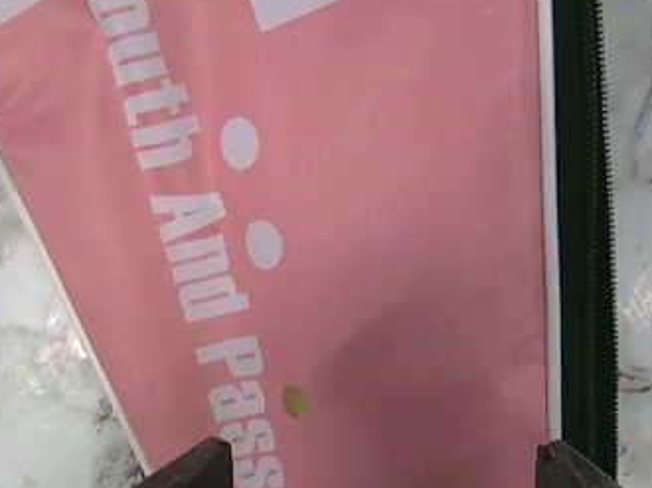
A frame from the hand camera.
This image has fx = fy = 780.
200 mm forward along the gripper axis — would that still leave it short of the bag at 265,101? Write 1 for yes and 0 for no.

0

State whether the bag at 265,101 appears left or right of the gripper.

left

